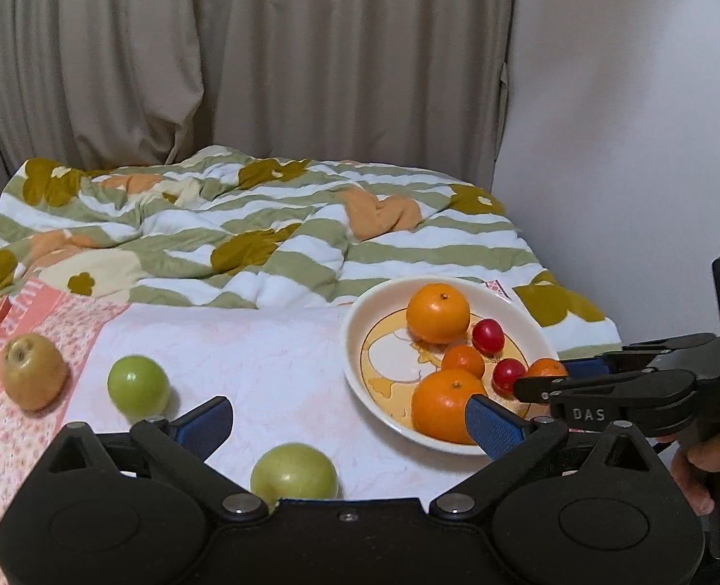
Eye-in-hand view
### Is the spot at (x=153, y=120) nearer than 250 cm to the camera or not? (yes/no)
yes

### distance the spot at (x=193, y=105) and the spot at (x=142, y=115)
Use a full sentence.
The segment joining the spot at (x=193, y=105) and the spot at (x=142, y=115) has a length of 24.0 cm.

### the depth at the spot at (x=161, y=411)? Use a full sentence.
The range from the camera to the spot at (x=161, y=411) is 24.6 cm.

### Give the 3D distance separating the spot at (x=161, y=411) and the spot at (x=153, y=120). Use a full sentence.
The Euclidean distance from the spot at (x=161, y=411) to the spot at (x=153, y=120) measures 123.0 cm.

### From this vantage point, how far off is the spot at (x=193, y=105)? Use a full sentence.
The estimated depth of the spot at (x=193, y=105) from the camera is 101.9 cm.

### between the spot at (x=142, y=115) and the spot at (x=541, y=58) which is further from camera
Use a full sentence.
Looking at the spot at (x=142, y=115) and the spot at (x=541, y=58), the one further back is the spot at (x=142, y=115).

### If I'm looking through this camera, how far away is the spot at (x=588, y=416)? Use a full sentence.
From the lens, the spot at (x=588, y=416) is about 15.4 cm away.

### Any idea how far the spot at (x=588, y=416) is from the spot at (x=495, y=418)? Reply in plain English.
Straight-line distance, the spot at (x=588, y=416) to the spot at (x=495, y=418): 8.5 cm.

